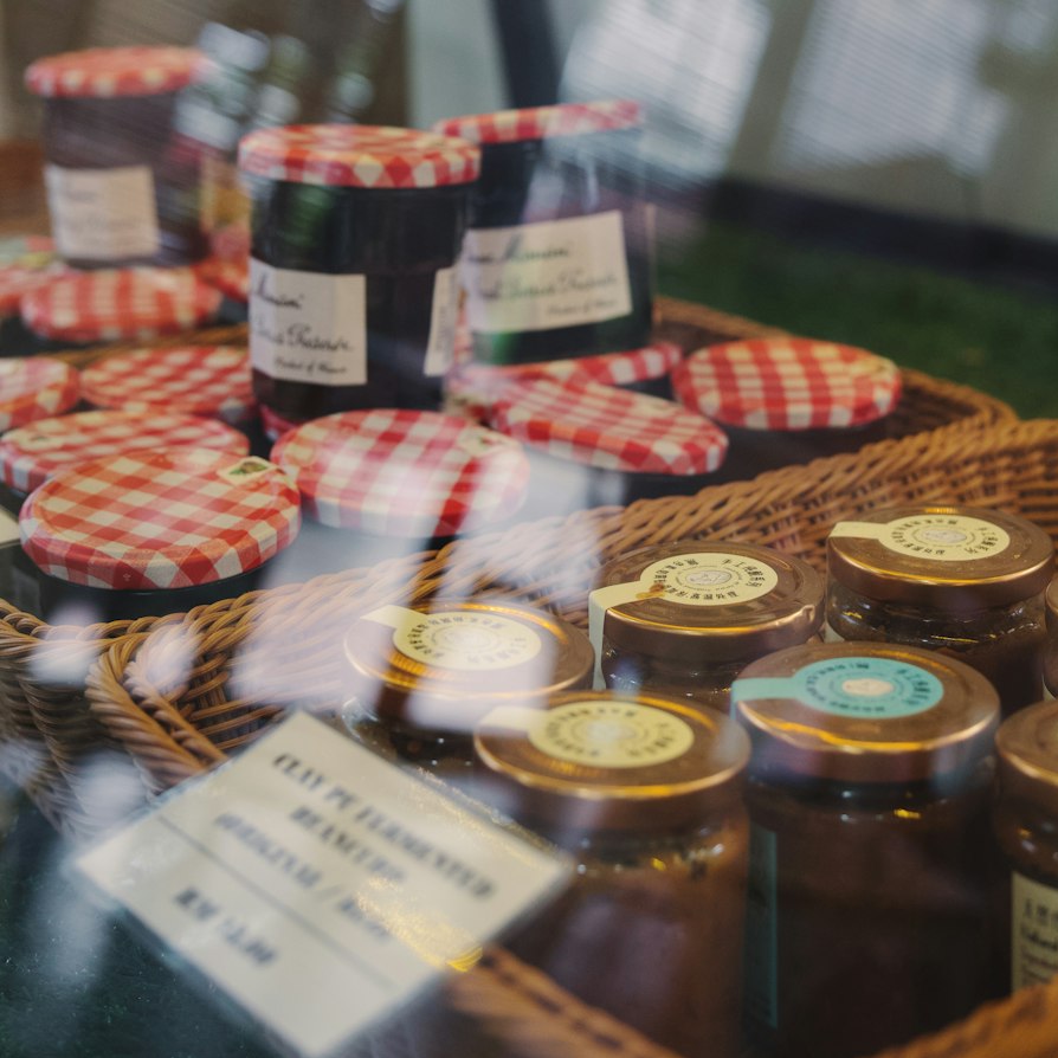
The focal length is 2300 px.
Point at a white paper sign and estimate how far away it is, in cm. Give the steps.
Position in the image: (323, 881)
Edge pixels: (78, 866), (549, 895)
Size in pixels = √((549 − 78)² + (895 − 866)²) = 472 px
Physical size ≈ 10.4 cm
Depth = focal length × physical size / size in pixels = 2300 × 10.4 / 472 = 50.7 cm
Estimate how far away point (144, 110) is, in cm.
100.9
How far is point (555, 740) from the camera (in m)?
0.536
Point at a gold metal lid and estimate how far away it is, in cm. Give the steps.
Position in the image: (863, 715)
Edge pixels: (736, 711), (998, 718)
Size in pixels = √((998 − 736)² + (718 − 711)²) = 262 px
Physical size ≈ 6.2 cm
Depth = focal length × physical size / size in pixels = 2300 × 6.2 / 262 = 54.4 cm
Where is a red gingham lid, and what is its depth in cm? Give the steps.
Position in the image: (157, 518)
Edge pixels: (20, 529), (296, 508)
Size in pixels = √((296 − 20)² + (529 − 508)²) = 277 px
Physical size ≈ 8.4 cm
Depth = focal length × physical size / size in pixels = 2300 × 8.4 / 277 = 69.7 cm
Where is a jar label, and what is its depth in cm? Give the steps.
Position in the image: (546, 273)
Edge pixels: (464, 286), (627, 263)
Size in pixels = √((627 − 464)² + (286 − 263)²) = 165 px
Physical size ≈ 6.1 cm
Depth = focal length × physical size / size in pixels = 2300 × 6.1 / 165 = 85.0 cm
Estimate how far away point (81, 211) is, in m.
1.014
